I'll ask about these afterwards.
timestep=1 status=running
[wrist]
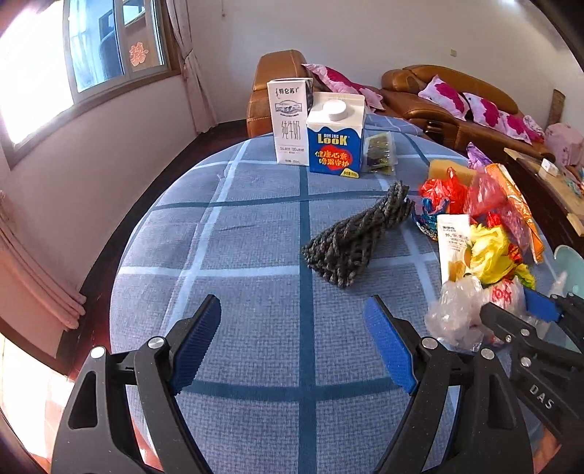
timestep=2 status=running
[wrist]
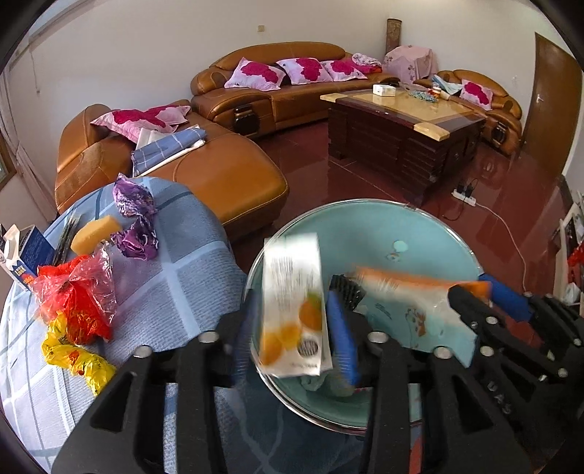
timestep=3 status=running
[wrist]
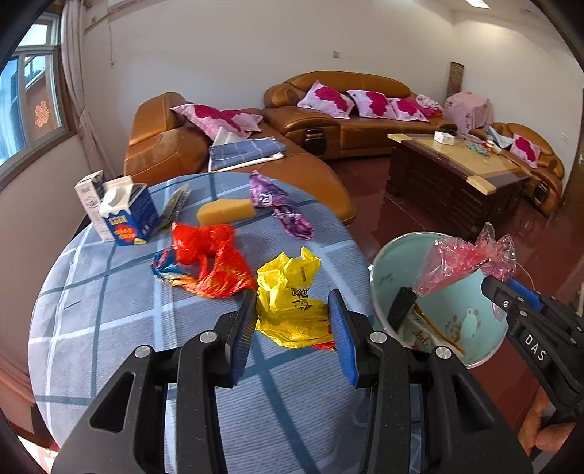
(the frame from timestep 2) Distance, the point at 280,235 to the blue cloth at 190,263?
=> about 3.4 inches
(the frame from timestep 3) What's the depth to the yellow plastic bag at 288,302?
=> about 4.4 inches
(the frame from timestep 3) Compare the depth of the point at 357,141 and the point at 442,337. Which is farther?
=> the point at 357,141
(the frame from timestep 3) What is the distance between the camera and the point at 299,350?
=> about 7.2 inches
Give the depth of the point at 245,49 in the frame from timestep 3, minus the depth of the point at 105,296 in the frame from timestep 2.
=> 62.3 inches
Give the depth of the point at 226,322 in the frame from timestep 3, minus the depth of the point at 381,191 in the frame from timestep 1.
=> -7.0 inches
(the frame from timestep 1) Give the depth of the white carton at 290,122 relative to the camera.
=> about 11.1 inches
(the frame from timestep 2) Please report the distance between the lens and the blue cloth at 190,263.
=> about 7.0 inches
